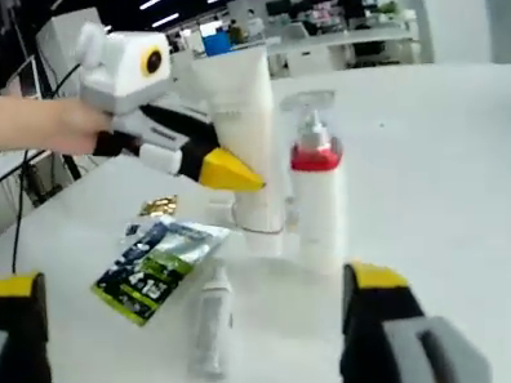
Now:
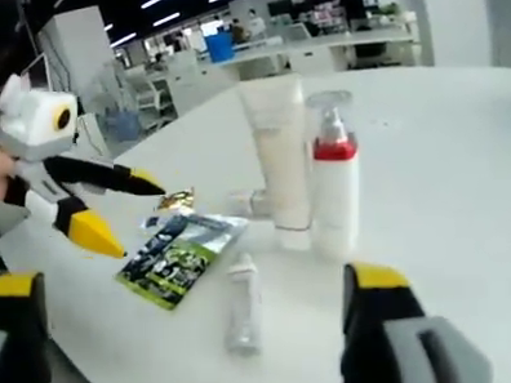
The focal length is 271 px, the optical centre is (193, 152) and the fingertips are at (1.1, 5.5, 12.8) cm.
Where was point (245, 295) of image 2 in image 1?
[216, 316]
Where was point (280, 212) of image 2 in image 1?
[250, 214]
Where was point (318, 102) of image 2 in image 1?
[296, 104]
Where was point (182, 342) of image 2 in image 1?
[152, 360]
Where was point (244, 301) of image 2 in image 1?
[214, 322]
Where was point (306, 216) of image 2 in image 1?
[278, 217]
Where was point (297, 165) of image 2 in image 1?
[264, 158]
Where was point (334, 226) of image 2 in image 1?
[317, 239]
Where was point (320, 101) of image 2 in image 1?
[299, 102]
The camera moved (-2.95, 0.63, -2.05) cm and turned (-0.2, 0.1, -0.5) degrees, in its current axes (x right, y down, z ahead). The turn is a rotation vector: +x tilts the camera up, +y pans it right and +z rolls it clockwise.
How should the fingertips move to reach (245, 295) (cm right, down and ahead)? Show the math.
In image 1: (216, 316)
Lens distortion: too large to triangulate
Estimated depth ≈ 21.0 cm
Right of the camera ≈ 4.6 cm
Down from the camera ≈ 12.6 cm
Offset = (right, down, depth) − fingertips = (4.6, 12.6, 21.0) − (1.1, 5.5, 12.8) = (3.5, 7.1, 8.2) cm
Between the fingers? no
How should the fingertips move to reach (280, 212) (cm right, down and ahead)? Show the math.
In image 1: (250, 214)
Lens distortion: too large to triangulate
Estimated depth ≈ 26.2 cm
Right of the camera ≈ 8.9 cm
Down from the camera ≈ 6.2 cm
Offset = (right, down, depth) − fingertips = (8.9, 6.2, 26.2) − (1.1, 5.5, 12.8) = (7.8, 0.7, 13.4) cm
Between the fingers? no
